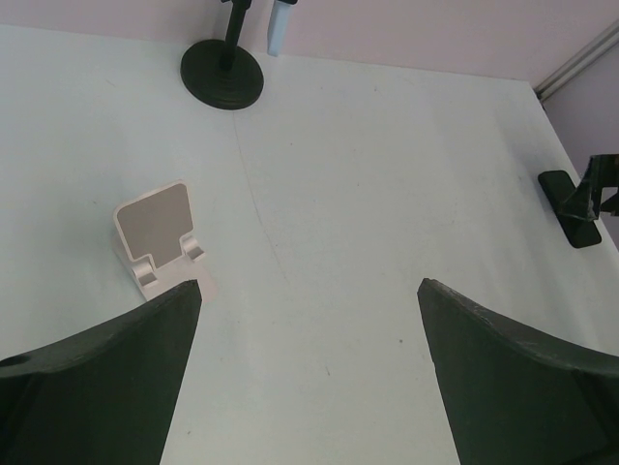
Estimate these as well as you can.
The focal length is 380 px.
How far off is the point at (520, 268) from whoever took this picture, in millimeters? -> 589 millimeters or so.
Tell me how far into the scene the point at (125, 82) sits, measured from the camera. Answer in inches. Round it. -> Around 18 inches.
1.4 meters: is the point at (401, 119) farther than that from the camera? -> No.
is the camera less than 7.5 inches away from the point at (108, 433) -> Yes.
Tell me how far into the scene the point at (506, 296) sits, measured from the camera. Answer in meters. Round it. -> Maybe 0.56 meters.
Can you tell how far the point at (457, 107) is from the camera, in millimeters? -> Around 693 millimeters.
